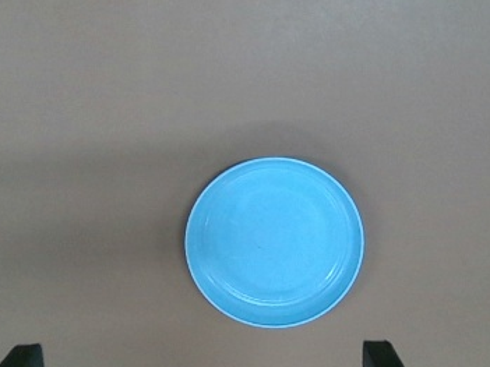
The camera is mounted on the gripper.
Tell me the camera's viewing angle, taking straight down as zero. 13°
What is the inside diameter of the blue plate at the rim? 18.5 cm
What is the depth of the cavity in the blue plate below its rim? 1.9 cm
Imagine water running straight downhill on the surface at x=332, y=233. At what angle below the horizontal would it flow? 13°
